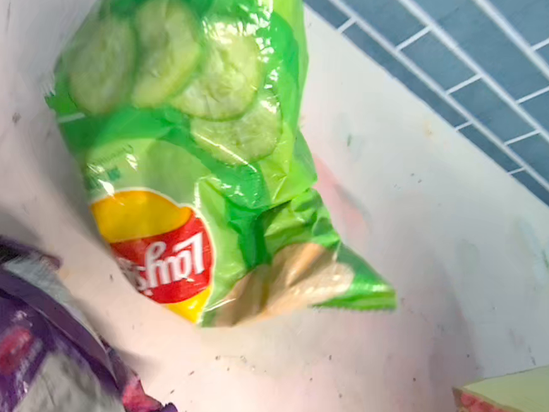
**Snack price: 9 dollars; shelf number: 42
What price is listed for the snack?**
The snack is listed at 9 dollars.

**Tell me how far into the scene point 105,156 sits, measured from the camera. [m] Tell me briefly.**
That's 0.161 m.

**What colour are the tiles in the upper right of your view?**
The tiles are greyish blue with white lines between them.

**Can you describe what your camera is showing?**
A green Lay's bag with cucumber slices pictured on it lies upside down on a pale, stained surface, with a purple package at the lower left, a corner of a pale object at the lower right and blue tile-patterned material at the upper right.

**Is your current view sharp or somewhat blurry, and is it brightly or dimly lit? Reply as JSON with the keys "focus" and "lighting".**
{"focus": "somewhat blurry", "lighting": "bright"}

